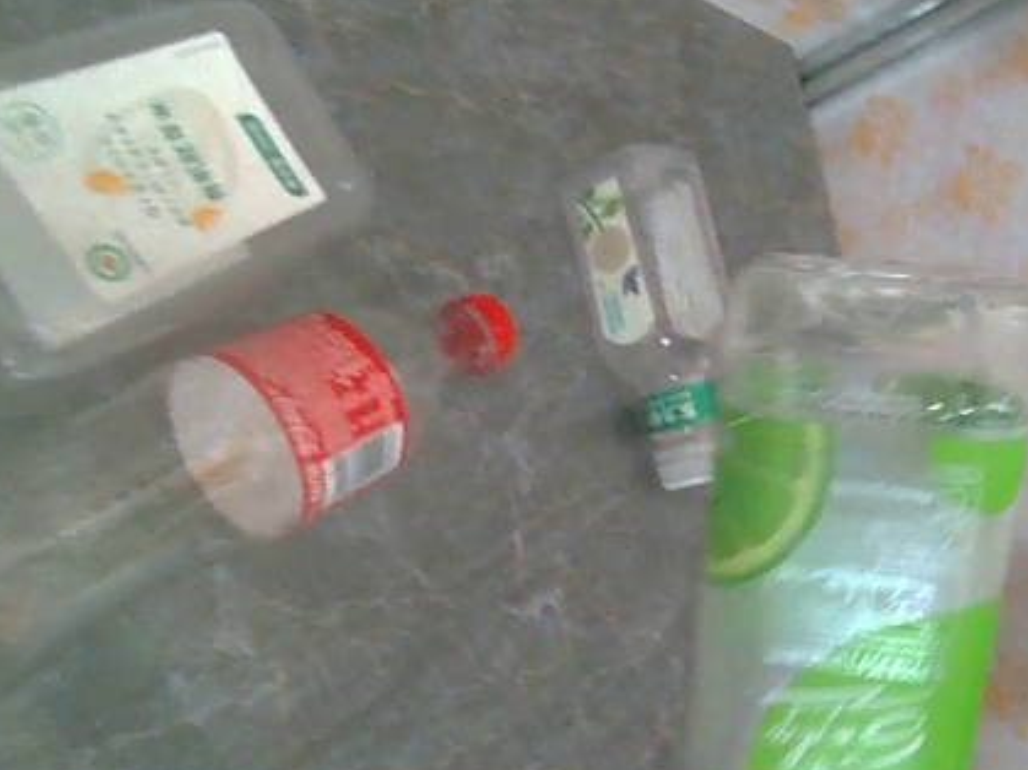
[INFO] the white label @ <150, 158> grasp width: 6.0 centimeters.
